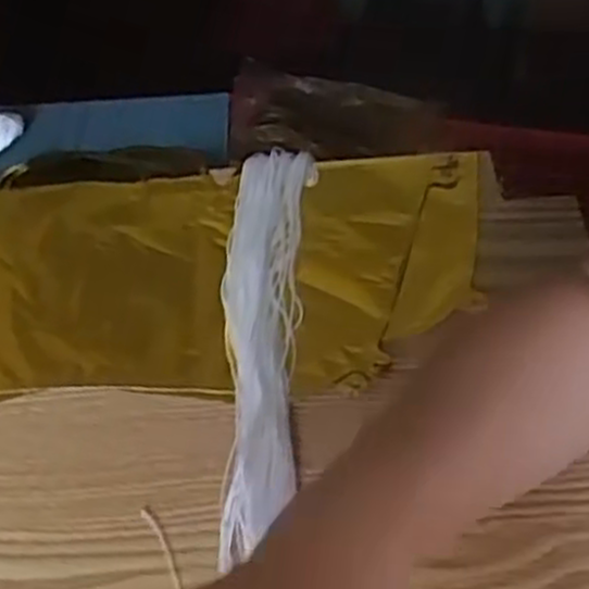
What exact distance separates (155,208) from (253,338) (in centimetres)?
12.2

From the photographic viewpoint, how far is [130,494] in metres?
0.425

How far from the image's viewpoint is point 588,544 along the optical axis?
40.0 centimetres

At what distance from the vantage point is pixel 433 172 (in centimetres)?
54.1

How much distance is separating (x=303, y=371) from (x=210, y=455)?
6.4 cm

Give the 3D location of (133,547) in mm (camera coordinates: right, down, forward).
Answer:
(-74, 115, 410)

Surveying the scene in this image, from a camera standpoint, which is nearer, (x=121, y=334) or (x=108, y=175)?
(x=121, y=334)

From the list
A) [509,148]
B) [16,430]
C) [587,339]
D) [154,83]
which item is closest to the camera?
[587,339]

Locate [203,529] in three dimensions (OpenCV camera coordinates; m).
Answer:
(-0.042, 0.108, 0.413)

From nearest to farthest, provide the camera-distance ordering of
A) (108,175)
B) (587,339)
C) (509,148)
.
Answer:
(587,339), (108,175), (509,148)

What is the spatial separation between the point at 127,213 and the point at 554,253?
0.252 m

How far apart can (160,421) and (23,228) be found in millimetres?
159

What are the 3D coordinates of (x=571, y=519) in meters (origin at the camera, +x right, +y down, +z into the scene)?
(0.124, 0.100, 0.407)

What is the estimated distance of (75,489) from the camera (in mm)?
427

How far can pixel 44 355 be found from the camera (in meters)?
0.469

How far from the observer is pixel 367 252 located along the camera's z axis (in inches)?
19.79

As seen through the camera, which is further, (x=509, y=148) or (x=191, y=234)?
(x=509, y=148)

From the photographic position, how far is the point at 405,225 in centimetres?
51.5

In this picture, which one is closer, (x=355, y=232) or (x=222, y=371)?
(x=222, y=371)

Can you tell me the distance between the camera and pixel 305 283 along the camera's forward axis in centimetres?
48.5

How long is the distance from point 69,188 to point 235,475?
0.777 ft

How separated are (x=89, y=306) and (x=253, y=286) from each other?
0.092m

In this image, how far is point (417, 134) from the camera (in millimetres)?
980
